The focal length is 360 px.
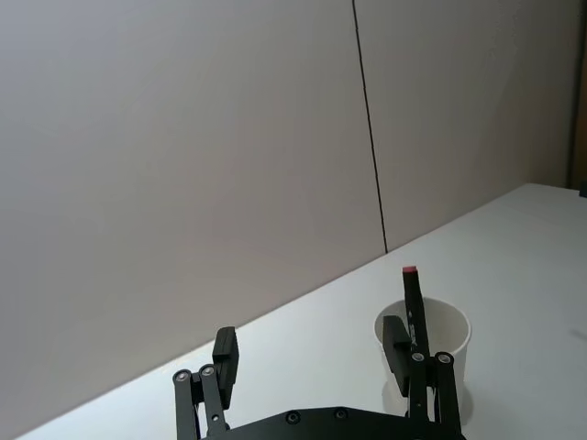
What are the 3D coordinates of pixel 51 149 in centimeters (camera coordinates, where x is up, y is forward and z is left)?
(7.3, 40.0, 27.2)

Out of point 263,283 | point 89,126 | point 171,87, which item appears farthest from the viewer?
point 263,283

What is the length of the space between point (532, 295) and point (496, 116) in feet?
1.242

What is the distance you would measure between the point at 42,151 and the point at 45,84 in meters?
0.072

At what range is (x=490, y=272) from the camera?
56.1cm

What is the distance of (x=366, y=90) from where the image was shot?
1.856 feet

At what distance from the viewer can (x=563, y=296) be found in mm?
483

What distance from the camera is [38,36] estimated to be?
0.373 metres

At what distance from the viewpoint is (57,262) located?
1.405 ft

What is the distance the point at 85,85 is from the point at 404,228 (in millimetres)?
545

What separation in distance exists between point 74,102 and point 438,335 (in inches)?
18.33

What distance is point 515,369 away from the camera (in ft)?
1.308

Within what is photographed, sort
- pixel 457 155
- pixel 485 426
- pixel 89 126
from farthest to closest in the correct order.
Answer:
pixel 457 155 → pixel 89 126 → pixel 485 426

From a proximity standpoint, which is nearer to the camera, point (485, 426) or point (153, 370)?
point (485, 426)

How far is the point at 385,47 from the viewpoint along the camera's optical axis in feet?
1.840

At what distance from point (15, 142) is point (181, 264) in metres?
0.234

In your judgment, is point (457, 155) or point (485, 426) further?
point (457, 155)

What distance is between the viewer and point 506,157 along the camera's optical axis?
75.2 centimetres

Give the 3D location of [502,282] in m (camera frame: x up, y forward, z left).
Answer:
(-0.101, 0.533, -0.308)

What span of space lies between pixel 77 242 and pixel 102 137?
13.1 cm

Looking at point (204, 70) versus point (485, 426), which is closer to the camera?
point (485, 426)

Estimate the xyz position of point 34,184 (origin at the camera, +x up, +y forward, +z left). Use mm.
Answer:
(34, 400, 291)

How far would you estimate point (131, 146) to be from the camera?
1.431 feet
